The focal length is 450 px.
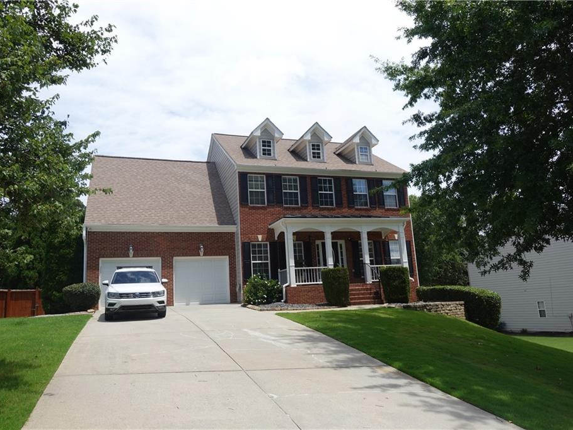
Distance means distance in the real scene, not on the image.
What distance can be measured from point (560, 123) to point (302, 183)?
13.7 metres

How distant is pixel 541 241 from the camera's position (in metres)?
12.1

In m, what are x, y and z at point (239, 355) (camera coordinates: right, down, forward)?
(-0.96, 2.85, 9.18)

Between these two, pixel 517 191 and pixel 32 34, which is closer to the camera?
pixel 32 34

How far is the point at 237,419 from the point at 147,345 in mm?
5097

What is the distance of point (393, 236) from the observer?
2457 cm

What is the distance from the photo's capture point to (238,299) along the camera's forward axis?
21.6 metres

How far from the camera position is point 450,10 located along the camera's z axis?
10.8m

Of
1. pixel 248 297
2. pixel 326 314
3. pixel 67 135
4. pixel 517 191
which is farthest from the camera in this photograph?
pixel 248 297

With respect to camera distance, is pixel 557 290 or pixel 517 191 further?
pixel 557 290

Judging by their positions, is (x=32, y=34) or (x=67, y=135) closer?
(x=32, y=34)

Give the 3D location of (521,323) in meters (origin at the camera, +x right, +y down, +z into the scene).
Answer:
(14.19, 6.57, 27.52)

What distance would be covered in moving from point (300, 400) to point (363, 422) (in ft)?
3.51

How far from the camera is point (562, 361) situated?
39.9ft

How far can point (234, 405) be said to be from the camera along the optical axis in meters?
6.08

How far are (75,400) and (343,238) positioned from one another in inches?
730

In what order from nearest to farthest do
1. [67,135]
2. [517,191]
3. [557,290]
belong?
[67,135] → [517,191] → [557,290]

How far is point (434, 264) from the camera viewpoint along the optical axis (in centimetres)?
3558

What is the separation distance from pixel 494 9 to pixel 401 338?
8.00m

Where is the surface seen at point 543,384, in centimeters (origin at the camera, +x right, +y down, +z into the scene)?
(496, 329, 882)

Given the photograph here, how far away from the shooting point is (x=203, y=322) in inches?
541

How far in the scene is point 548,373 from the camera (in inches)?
399

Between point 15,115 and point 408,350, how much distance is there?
29.1 ft
